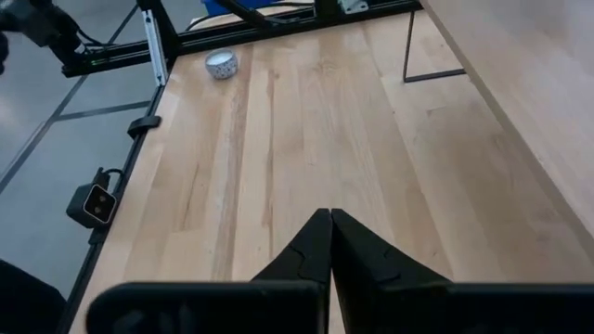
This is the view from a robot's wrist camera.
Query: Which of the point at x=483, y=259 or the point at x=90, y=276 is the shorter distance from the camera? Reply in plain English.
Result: the point at x=483, y=259
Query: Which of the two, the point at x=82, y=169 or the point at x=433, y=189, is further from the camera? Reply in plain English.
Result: The more distant is the point at x=82, y=169.
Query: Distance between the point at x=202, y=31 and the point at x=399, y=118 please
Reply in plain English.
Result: Straight line: 51.6 centimetres.
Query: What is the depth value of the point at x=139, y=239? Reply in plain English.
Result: I'd say 39.3 centimetres.
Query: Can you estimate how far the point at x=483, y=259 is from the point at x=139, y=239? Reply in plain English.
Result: Roughly 40.7 centimetres in a straight line.
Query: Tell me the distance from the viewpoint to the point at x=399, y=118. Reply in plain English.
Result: The depth is 44.8 centimetres.
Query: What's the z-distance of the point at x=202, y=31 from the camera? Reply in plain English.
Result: Its depth is about 70.0 centimetres.
